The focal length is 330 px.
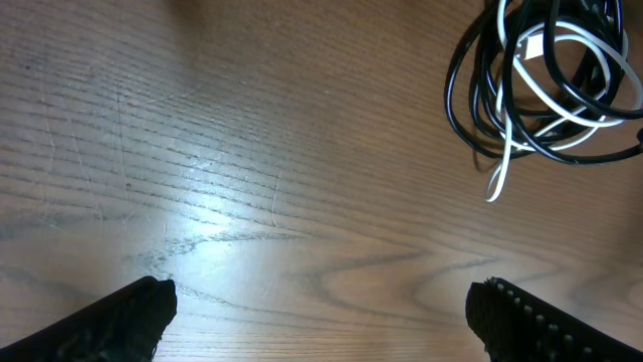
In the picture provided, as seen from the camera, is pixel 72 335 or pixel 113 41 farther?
pixel 113 41

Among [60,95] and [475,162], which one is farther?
[475,162]

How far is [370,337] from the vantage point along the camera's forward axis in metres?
0.307

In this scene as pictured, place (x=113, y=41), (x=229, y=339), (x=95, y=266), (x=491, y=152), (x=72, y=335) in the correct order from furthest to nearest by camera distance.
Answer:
1. (x=229, y=339)
2. (x=491, y=152)
3. (x=95, y=266)
4. (x=113, y=41)
5. (x=72, y=335)

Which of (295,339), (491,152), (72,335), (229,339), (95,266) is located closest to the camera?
(72,335)

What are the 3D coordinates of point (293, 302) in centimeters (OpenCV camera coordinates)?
(-2.4, 9.4, 25.5)

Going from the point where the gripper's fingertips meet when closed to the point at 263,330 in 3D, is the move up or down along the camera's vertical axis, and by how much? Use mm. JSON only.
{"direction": "down", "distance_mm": 86}

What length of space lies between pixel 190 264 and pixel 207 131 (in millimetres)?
93

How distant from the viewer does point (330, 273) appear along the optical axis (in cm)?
25.1

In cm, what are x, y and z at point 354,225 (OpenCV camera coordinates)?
(2.2, 3.2, 23.4)

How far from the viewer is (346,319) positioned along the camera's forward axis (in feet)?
0.931

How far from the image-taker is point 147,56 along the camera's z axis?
0.493 feet

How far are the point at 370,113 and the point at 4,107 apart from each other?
0.178 metres

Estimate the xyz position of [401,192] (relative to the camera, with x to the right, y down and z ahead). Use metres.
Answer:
(0.055, 0.008, 0.232)

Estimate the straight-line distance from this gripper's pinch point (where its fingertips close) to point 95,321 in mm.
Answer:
55

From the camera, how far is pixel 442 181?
23.8 cm

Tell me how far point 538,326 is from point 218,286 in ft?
0.659

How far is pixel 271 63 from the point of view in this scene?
0.548 ft

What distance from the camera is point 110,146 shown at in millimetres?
164

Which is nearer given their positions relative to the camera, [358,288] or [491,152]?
[491,152]

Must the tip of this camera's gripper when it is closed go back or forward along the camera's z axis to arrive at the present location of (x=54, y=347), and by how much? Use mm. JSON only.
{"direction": "back", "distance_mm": 37}

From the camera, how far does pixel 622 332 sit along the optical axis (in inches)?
18.93

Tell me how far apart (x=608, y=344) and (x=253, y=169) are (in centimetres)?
16.6

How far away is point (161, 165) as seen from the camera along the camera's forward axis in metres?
0.176

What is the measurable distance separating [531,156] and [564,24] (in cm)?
9.7

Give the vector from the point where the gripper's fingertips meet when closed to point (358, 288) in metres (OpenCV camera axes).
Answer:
(0.029, 0.054, 0.173)

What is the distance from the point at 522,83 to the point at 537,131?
40 millimetres
